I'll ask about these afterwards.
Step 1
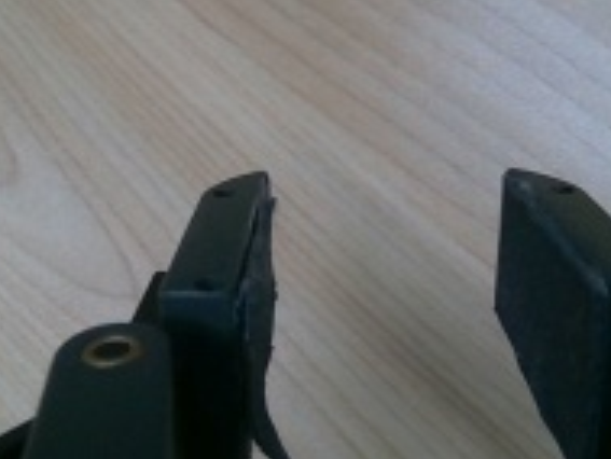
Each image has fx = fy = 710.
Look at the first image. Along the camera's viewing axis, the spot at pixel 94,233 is 16 cm out.
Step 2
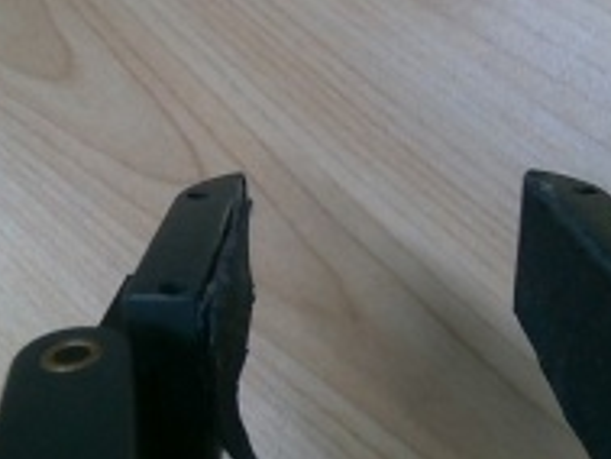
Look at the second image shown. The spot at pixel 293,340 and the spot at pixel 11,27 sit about 9 cm from each other.
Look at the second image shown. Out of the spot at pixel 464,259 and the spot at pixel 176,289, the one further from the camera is the spot at pixel 464,259.
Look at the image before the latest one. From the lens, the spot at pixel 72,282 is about 16 cm away.
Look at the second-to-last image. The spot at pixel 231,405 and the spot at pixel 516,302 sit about 5 cm from each other.
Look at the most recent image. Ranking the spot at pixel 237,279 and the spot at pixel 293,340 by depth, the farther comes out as the spot at pixel 293,340.
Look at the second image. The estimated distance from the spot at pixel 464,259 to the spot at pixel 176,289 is 8 cm.
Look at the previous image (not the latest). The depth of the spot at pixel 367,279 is 15 cm.
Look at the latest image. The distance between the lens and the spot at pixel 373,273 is 14 cm.
